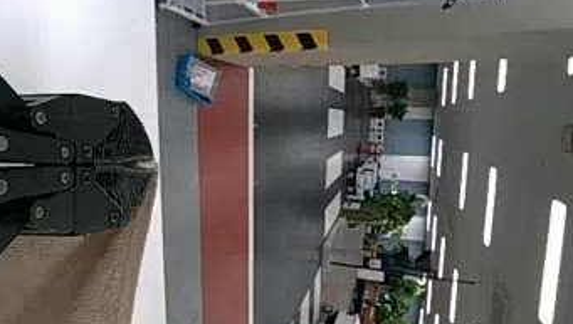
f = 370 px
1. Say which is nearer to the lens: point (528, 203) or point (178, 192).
Going with point (178, 192).
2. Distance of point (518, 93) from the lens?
492 centimetres.
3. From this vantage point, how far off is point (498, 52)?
Around 217 centimetres.
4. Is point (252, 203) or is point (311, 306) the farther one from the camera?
Point (311, 306), it's more distant.
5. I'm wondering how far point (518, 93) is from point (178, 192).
Just about 476 centimetres.
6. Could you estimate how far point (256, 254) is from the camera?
I'd estimate 348 centimetres.
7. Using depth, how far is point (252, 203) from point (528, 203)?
Approximately 327 centimetres.
